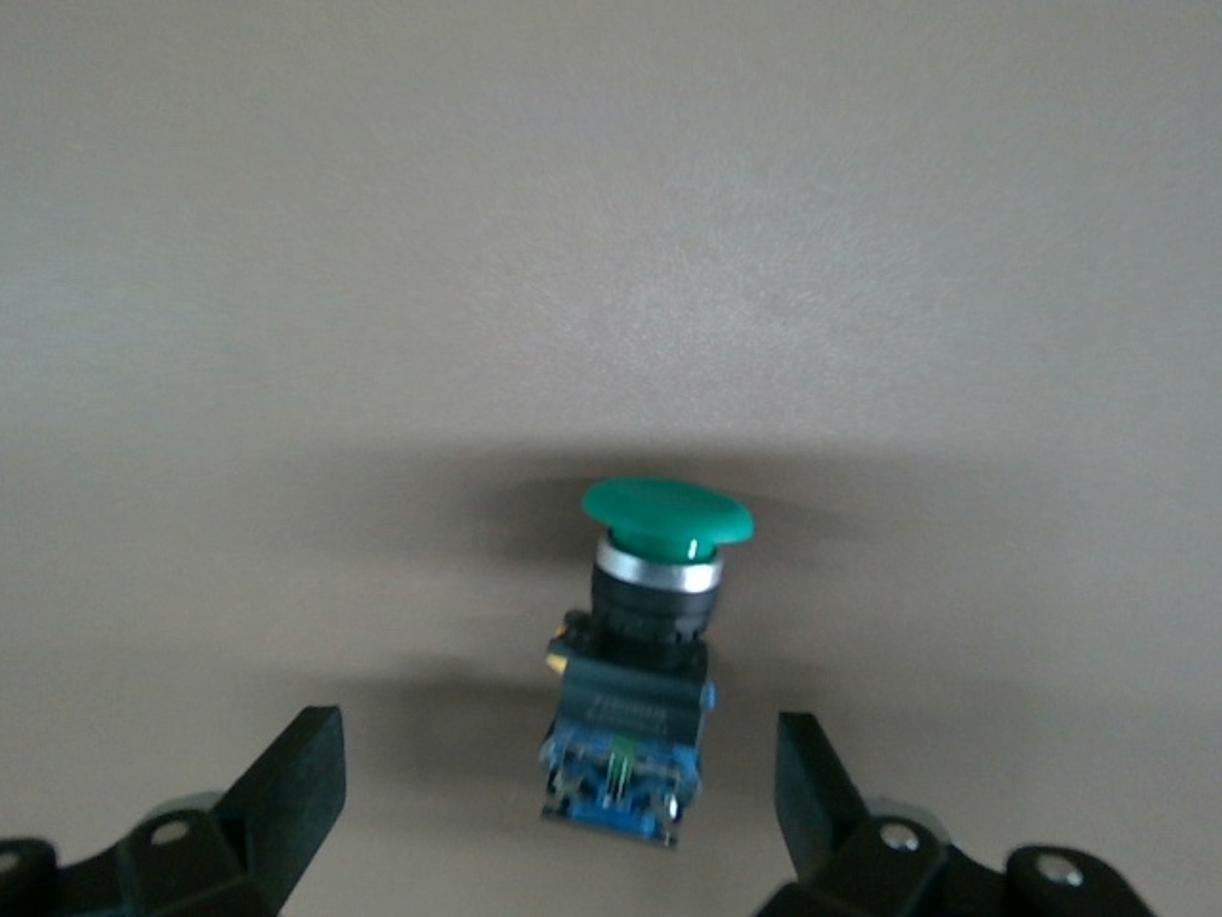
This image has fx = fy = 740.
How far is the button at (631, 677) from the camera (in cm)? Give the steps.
Physical size ~ 8.0 cm
Endpoints: (601, 828), (671, 482)
Size in pixels = sqrt((671 - 601)**2 + (828 - 482)**2) = 353 px
Depth = focal length * physical size / size in pixels = 740 * 8.0 / 353 = 16.8 cm
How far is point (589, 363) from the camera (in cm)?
18.3
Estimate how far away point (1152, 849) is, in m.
0.178
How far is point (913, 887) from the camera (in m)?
0.095
